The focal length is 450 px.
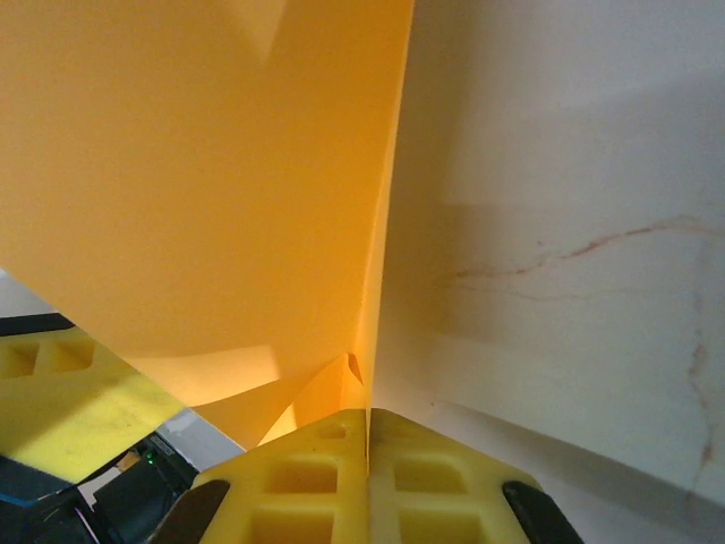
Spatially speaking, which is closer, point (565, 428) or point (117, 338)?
point (565, 428)

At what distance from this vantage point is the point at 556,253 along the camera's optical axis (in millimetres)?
66

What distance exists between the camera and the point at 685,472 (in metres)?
0.067

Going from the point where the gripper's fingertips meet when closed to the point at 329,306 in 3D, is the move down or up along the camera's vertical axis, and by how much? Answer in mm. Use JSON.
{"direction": "up", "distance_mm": 26}

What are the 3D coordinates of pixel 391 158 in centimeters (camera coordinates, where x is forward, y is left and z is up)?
(7.9, -0.5, 2.0)

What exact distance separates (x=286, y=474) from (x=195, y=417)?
24.0 cm

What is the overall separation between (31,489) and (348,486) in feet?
0.416

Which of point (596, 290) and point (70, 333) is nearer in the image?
point (596, 290)

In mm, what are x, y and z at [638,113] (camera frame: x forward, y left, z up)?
(51, -32, 18)

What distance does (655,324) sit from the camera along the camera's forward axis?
0.060 meters

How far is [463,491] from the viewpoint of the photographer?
0.066 metres

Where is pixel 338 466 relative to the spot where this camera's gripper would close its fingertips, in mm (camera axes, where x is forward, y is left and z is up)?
(-25, 5, 3)

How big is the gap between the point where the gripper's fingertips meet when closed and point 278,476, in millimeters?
27

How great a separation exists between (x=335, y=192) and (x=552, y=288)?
4.2 centimetres

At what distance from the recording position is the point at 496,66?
60 mm

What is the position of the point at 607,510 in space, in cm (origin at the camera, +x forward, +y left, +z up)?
(8.1, -4.5, -4.4)

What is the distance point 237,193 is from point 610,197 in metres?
0.064

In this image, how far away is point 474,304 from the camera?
0.266ft

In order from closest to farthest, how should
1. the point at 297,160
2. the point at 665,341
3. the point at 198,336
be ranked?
the point at 665,341 → the point at 297,160 → the point at 198,336

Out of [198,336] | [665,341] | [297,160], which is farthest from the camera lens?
[198,336]

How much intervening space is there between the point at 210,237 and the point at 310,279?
0.89 inches

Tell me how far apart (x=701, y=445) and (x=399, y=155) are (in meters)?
0.063

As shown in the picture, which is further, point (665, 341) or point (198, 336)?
point (198, 336)

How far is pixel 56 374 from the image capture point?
0.368ft

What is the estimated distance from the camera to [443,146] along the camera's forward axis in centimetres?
7.1

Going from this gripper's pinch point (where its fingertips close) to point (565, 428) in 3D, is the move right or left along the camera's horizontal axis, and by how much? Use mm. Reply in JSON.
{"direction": "right", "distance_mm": 36}

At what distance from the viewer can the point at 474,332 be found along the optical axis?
0.276 feet
